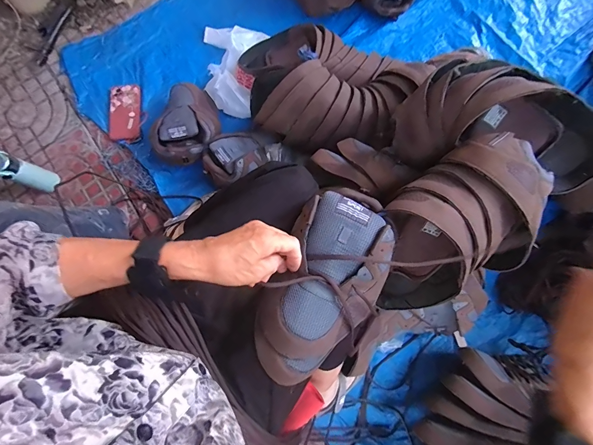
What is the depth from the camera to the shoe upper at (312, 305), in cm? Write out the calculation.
Opposite edges: (362, 206), (277, 384)
True size parallel to the image plane ≈ 23.3 cm
Apparent size = √((362 - 277)² + (384 - 206)²) = 197 px
Focal length ≈ 310 px
Depth = focal length · true size / apparent size = 310 · 23.3 / 197 = 36.7 cm
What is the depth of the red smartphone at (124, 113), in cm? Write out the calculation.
Opposite edges: (128, 84), (126, 142)
True size parallel to the image plane ≈ 15.3 cm
Apparent size = √((128 - 126)² + (142 - 84)²) = 58 px
Depth = focal length · true size / apparent size = 310 · 15.3 / 58 = 81.8 cm
